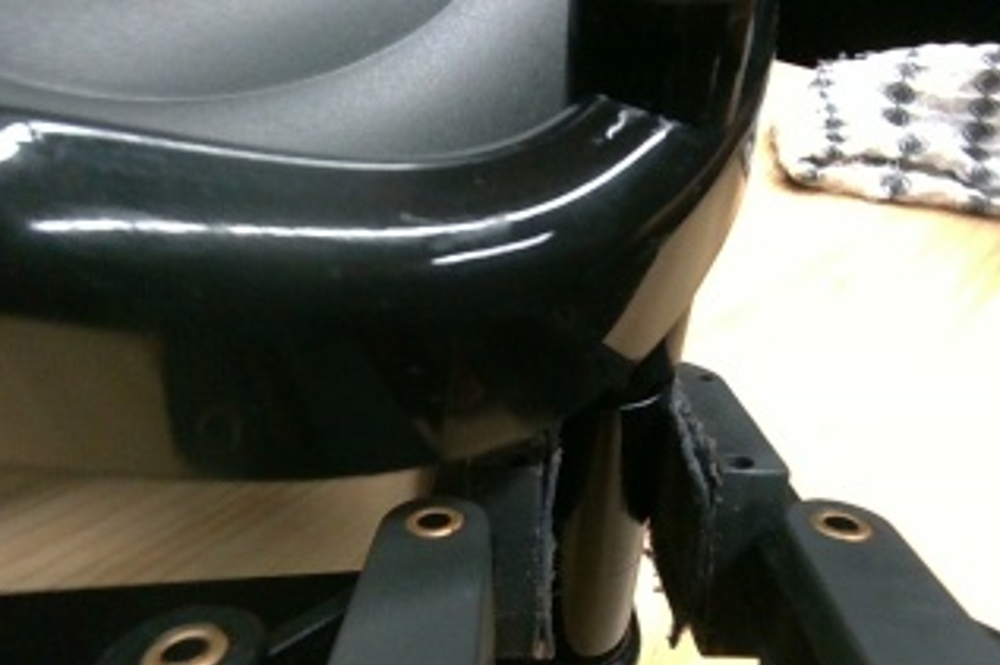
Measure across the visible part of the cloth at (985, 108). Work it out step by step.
Actual size ≈ 7.0 cm
Edges: (979, 46), (996, 215)
Apparent size = sqrt((996 - 979)^2 + (215 - 46)^2) = 170 px
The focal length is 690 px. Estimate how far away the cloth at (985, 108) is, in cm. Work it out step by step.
Distance from the camera = focal length * actual size / apparent size = 690 * 7.0 / 170 = 28.4 cm
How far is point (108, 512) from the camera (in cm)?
16.3
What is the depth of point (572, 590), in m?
0.097
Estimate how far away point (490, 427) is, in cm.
6.2
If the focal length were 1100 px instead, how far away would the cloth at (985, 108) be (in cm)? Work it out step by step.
Distance from the camera = focal length * actual size / apparent size = 1100 * 7.0 / 170 = 45.3 cm
